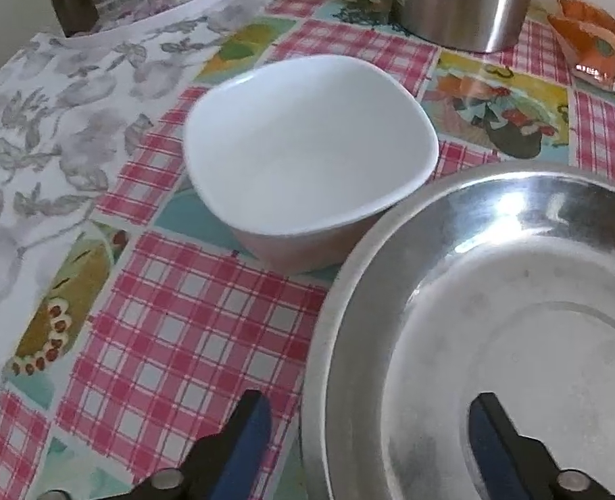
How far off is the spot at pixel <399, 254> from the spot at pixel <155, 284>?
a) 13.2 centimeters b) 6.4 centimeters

a) 13.2 centimeters

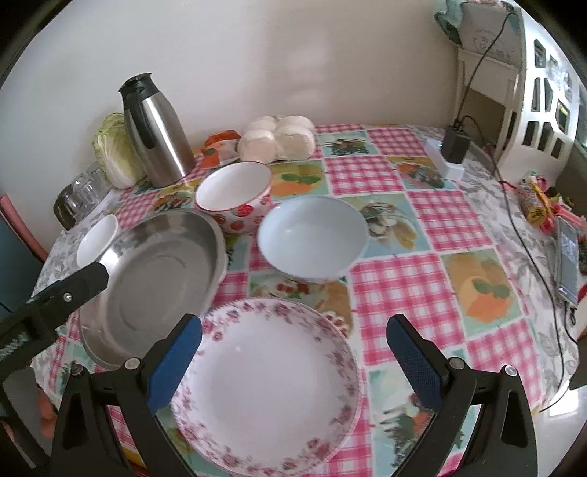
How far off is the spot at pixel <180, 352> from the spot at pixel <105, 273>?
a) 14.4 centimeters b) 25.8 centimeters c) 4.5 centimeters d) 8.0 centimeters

d) 8.0 centimeters

